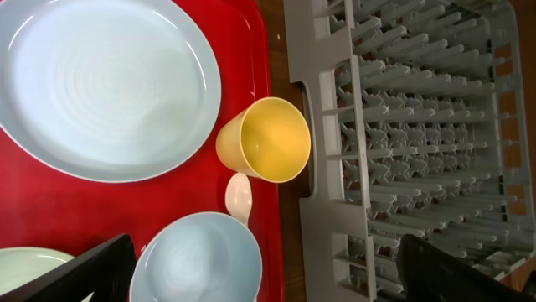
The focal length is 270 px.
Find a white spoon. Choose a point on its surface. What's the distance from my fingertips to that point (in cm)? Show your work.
Where the fingertips would meet: at (265, 248), depth ~ 9.5 cm
White spoon: at (239, 200), depth ~ 30.0 cm
Ahead = object depth - fingertip depth = 30.0 - 9.5 = 20.5 cm
Right of the fingertips ~ -3.2 cm
Down from the fingertips ~ 2.0 cm
Total distance = sqrt(ahead**2 + right**2 + down**2) = sqrt(20.5**2 + (-3.2)**2 + 2.0**2) = 20.8 cm
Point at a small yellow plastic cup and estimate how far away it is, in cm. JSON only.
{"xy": [263, 141], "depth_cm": 30.6}
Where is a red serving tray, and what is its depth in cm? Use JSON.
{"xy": [64, 212], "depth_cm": 22.8}
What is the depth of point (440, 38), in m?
0.478
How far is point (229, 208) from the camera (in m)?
0.296
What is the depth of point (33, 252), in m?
0.202
